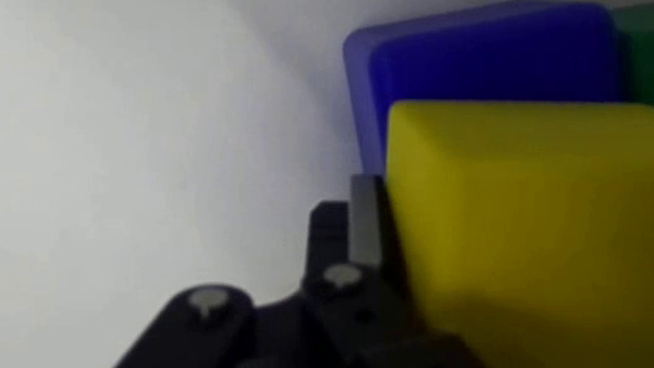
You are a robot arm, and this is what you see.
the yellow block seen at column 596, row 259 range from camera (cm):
11.6
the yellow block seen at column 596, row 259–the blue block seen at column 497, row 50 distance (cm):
5.5
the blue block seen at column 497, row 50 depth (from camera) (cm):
15.8
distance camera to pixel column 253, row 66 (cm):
20.4
